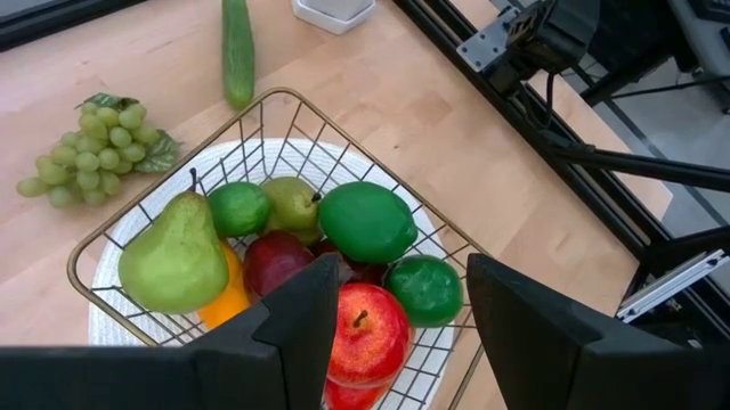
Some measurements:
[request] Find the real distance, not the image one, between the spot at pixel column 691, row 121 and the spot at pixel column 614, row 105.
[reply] Roughly 63.9 cm.
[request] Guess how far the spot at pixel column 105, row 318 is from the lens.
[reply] Roughly 32.8 cm.
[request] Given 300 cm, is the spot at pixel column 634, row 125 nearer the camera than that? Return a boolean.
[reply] True
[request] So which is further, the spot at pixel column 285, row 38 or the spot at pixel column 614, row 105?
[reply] The spot at pixel column 614, row 105.
